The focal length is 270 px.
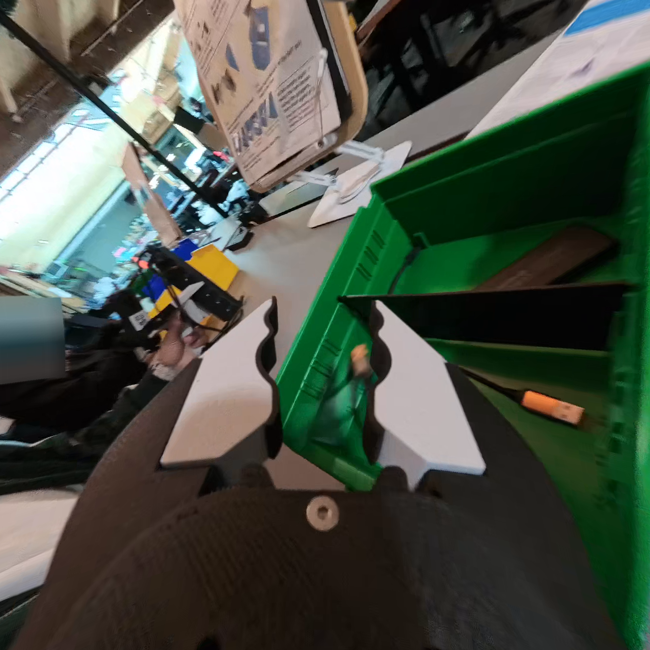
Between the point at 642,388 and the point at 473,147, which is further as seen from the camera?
the point at 473,147

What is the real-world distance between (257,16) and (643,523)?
0.572 meters

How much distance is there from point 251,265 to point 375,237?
1.755 feet

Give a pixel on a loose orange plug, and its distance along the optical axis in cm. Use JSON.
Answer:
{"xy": [552, 412], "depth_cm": 18.0}

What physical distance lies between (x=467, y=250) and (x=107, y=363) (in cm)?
133.4

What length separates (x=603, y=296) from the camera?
141 mm

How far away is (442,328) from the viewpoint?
24.0 cm

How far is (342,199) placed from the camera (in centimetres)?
57.7

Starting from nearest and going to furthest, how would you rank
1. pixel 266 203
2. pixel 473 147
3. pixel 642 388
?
1. pixel 642 388
2. pixel 473 147
3. pixel 266 203

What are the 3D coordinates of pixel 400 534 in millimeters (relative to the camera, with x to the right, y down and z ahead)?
(13, 36, 47)

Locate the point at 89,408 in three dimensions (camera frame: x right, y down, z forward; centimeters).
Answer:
(-91.6, 32.6, 106.1)

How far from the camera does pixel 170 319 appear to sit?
0.495m

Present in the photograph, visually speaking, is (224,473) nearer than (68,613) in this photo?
No

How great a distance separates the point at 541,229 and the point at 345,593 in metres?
0.325

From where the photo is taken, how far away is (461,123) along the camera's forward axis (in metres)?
0.441

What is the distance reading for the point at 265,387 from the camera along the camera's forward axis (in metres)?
0.080

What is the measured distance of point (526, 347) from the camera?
21.6cm

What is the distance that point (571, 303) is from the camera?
154mm
